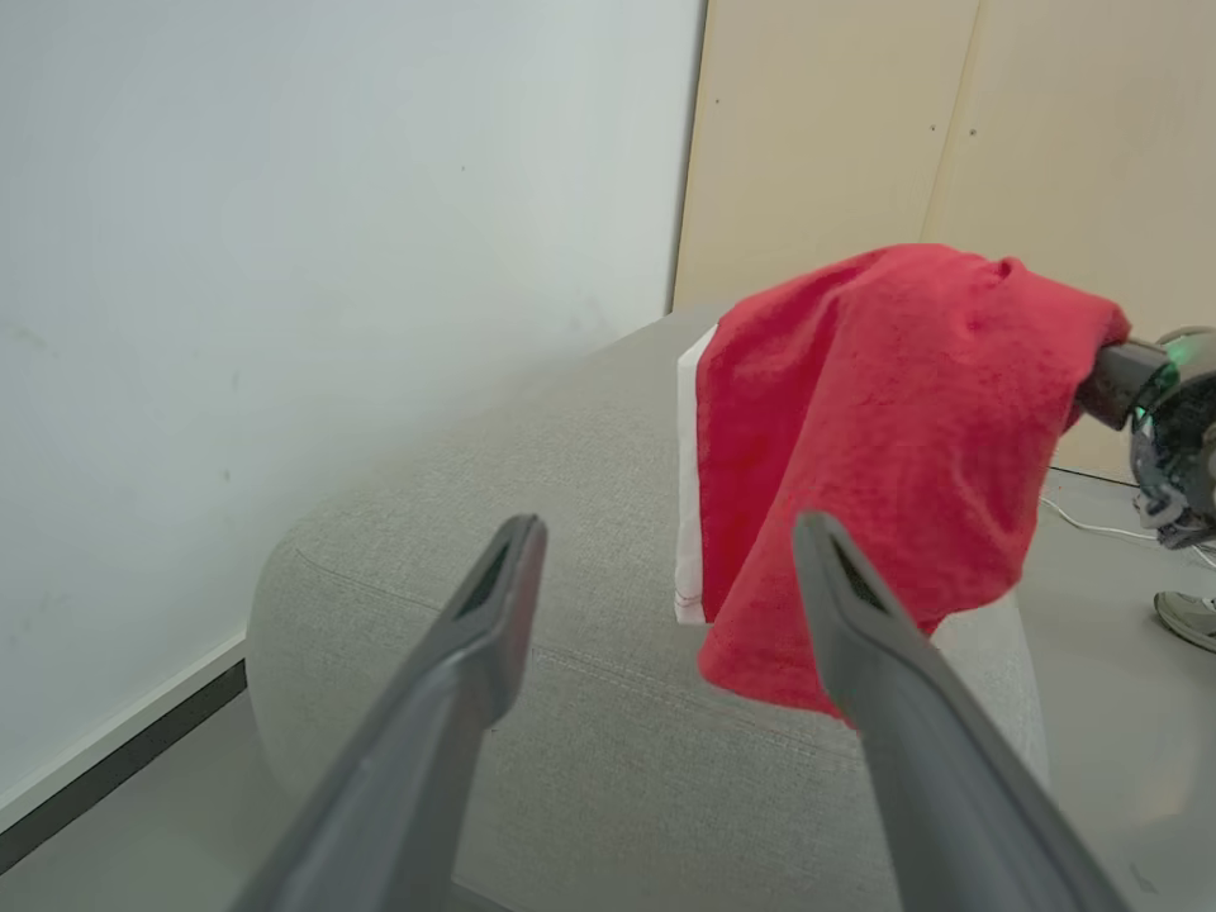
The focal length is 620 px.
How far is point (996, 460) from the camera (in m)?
0.180
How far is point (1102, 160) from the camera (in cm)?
135.6
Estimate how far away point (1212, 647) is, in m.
0.954
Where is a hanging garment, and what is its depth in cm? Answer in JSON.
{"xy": [882, 418], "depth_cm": 18.9}
